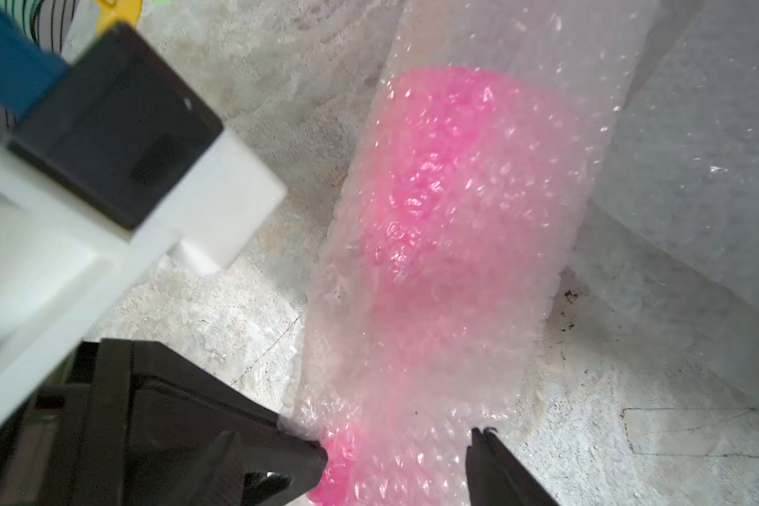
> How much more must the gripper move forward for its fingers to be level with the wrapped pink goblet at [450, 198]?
6.6 centimetres
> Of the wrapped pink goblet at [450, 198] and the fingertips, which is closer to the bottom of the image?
The fingertips
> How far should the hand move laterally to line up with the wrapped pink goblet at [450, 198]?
Right: 3.9 centimetres
